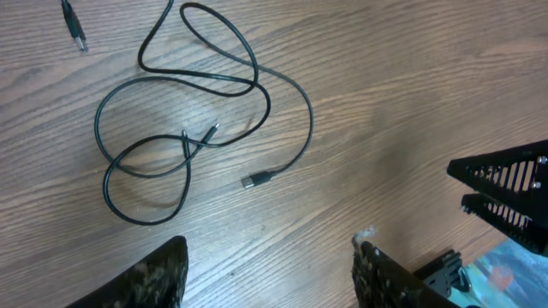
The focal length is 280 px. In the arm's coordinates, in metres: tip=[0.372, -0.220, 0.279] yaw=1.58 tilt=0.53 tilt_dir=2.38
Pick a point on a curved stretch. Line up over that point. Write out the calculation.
Curved stretch: at (202, 144)
Spot straight below the gripper: (189, 162)
Offset right in the picture: about 0.016 m
Offset up in the picture: about 0.025 m
Picture right, in the arm's axes = (cos(yaw), sin(yaw)) = (cos(1.58), sin(1.58)) = (-0.009, 1.000)
Picture up, in the arm's axes = (-sin(yaw), cos(yaw)) = (-1.000, -0.009)
Move = offset right * picture right + offset up * picture up = 0.016 * (-0.009, 1.000) + 0.025 * (-1.000, -0.009) = (-0.025, 0.016) m
Goal = tip + move = (0.372, -0.220) + (-0.025, 0.016) = (0.347, -0.204) m
Length of the move = sqrt((-0.025)^2 + 0.016^2) = 0.030 m
Lined up before moving (within 0.02 m)? 0.030 >= 0.02, so no
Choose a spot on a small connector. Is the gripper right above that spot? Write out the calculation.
Small connector: at (259, 178)
Spot straight below the gripper: (189, 162)
Offset right in the picture: about 0.096 m
Offset up in the picture: about -0.025 m
Picture right, in the arm's axes = (cos(yaw), sin(yaw)) = (cos(1.58), sin(1.58)) = (-0.009, 1.000)
Picture up, in the arm's axes = (-sin(yaw), cos(yaw)) = (-1.000, -0.009)
Move = offset right * picture right + offset up * picture up = 0.096 * (-0.009, 1.000) + (-0.025) * (-1.000, -0.009) = (0.024, 0.096) m
Goal = tip + move = (0.372, -0.220) + (0.024, 0.096) = (0.396, -0.124) m
Length of the move = sqrt(0.024^2 + 0.096^2) = 0.099 m
Lined up (within 0.02 m)? 0.099 >= 0.02, so no
